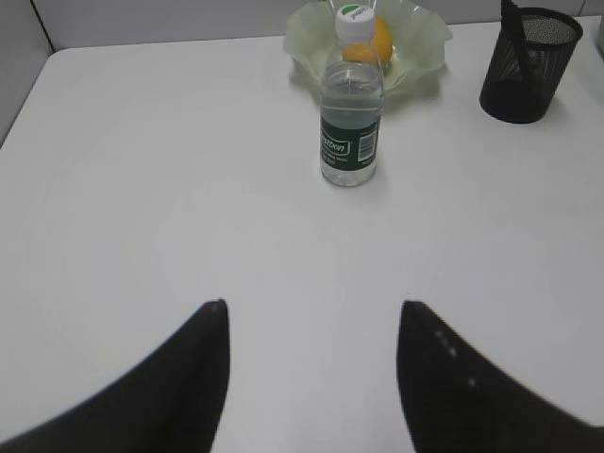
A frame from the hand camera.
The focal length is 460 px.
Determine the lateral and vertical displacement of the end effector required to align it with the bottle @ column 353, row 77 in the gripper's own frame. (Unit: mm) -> Right 39 mm / up 39 mm.
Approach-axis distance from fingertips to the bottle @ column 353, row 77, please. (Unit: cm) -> 31.6 cm.
